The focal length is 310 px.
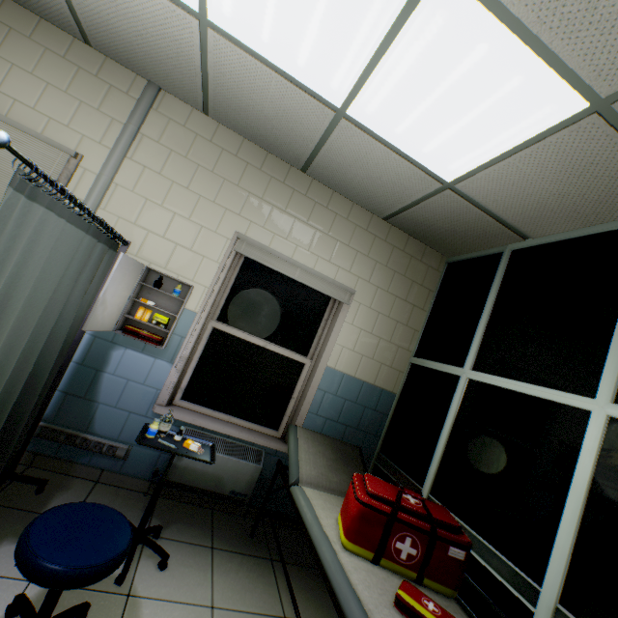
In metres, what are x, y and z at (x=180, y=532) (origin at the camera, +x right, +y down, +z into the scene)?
(-1.00, 1.74, 2.40)

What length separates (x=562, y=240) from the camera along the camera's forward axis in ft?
8.00

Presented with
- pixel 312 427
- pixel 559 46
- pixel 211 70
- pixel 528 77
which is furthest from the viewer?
pixel 312 427

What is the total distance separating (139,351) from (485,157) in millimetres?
3042

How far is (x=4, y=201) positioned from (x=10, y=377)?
1073mm

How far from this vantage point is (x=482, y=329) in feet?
9.02

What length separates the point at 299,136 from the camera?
259 cm

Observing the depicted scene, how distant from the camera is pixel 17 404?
179 cm

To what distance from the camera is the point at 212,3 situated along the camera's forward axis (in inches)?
69.7

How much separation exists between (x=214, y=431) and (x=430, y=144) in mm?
2931

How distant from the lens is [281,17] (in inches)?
66.6

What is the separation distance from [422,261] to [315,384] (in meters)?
1.86

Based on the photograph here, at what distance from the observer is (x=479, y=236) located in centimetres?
294

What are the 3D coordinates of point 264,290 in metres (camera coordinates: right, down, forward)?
(-0.46, -0.19, 3.19)

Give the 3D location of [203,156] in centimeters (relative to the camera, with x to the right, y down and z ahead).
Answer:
(-97, -140, 285)

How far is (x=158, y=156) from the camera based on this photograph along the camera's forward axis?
2.73m

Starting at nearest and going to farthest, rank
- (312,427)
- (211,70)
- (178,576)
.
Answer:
1. (178,576)
2. (211,70)
3. (312,427)

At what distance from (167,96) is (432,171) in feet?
7.86

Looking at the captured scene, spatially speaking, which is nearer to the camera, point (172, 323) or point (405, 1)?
point (405, 1)

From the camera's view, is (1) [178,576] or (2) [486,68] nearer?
(2) [486,68]

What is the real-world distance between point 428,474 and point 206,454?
1.84 m

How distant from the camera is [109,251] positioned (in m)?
2.12
